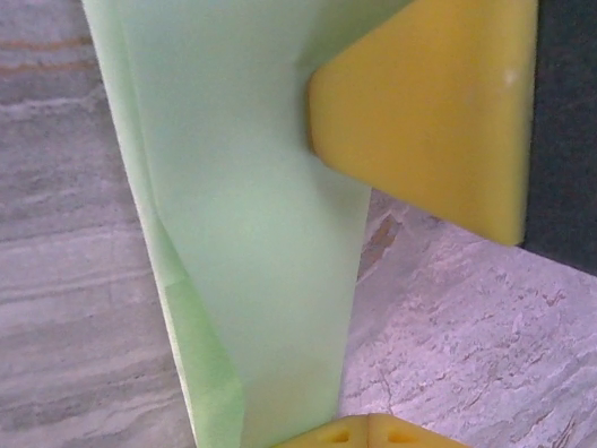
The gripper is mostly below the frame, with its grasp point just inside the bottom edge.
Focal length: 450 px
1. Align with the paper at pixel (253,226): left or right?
From what I can see, left.
